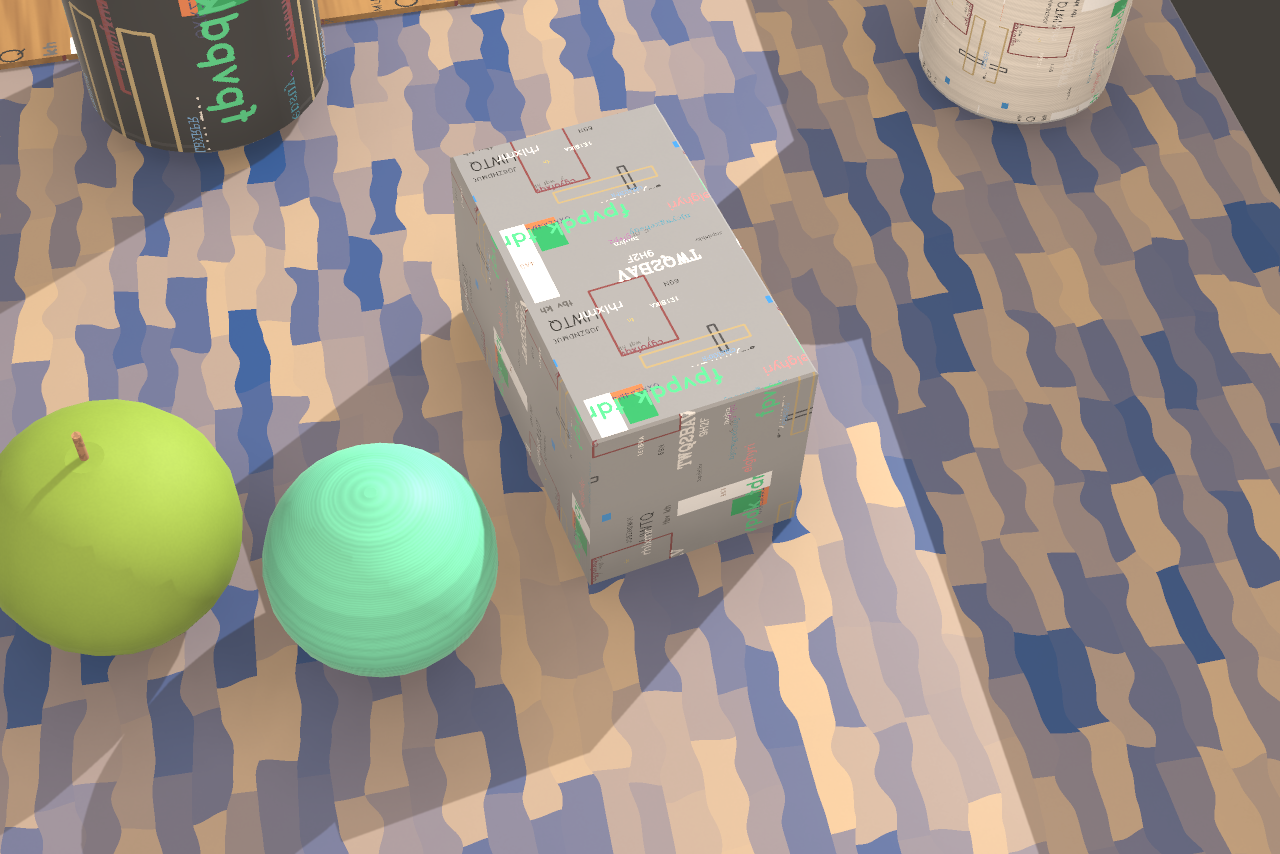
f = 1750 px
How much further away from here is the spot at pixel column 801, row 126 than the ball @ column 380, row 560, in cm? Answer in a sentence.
Along the depth axis, the spot at pixel column 801, row 126 lies beyond the ball @ column 380, row 560 by 19.4 centimetres.

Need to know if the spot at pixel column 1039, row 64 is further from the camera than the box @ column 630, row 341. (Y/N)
Y

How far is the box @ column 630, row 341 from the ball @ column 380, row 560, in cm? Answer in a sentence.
The estimated distance from the ball @ column 380, row 560 to the box @ column 630, row 341 is 9.5 centimetres.

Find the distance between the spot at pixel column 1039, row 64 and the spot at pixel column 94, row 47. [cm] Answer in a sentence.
As the crow flies, the spot at pixel column 1039, row 64 to the spot at pixel column 94, row 47 is 33.6 centimetres.

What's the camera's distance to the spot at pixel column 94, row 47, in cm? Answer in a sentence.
The photo places the spot at pixel column 94, row 47 at a depth of 60.7 centimetres.

